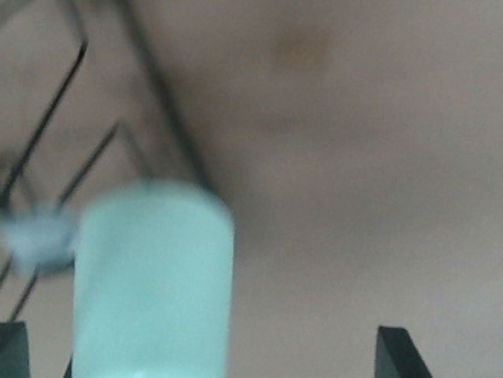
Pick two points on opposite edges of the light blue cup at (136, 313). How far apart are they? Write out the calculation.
Actual size ≈ 5.8 cm
Opposite edges: (75, 312), (229, 315)
Apparent size = √((229 − 75)² + (315 − 312)²) = 154 px
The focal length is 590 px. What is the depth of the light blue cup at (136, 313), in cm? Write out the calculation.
Depth = focal length × actual size ÷ apparent size = 590 × 5.8 ÷ 154 = 22.2 cm
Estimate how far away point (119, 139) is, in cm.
34.3
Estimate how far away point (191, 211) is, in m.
0.24
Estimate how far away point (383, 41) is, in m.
0.31
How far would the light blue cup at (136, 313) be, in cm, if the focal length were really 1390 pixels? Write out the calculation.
Depth = focal length × actual size ÷ apparent size = 1390 × 5.8 ÷ 154 = 52.4 cm
